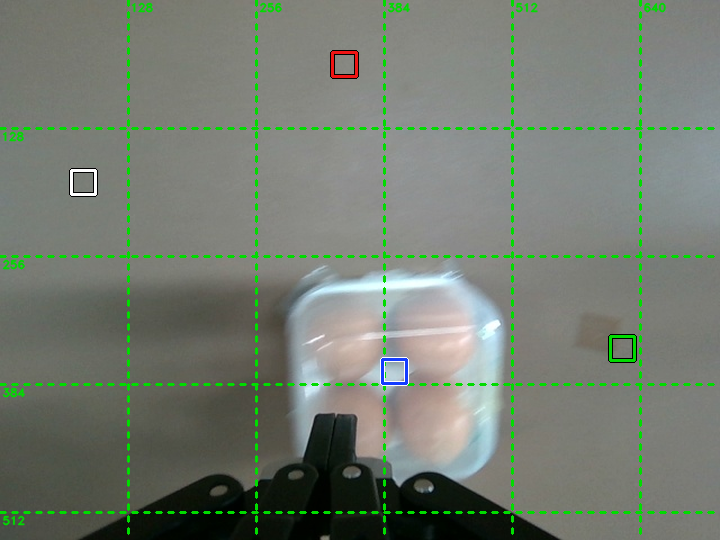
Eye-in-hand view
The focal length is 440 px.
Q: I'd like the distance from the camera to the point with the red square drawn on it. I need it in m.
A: About 0.249 m
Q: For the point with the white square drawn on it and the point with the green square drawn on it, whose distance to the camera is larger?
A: The point with the green square drawn on it
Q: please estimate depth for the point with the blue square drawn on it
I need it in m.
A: About 0.233 m
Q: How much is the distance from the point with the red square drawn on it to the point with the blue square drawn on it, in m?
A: About 0.175 m
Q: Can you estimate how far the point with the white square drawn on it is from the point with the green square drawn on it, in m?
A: About 0.348 m
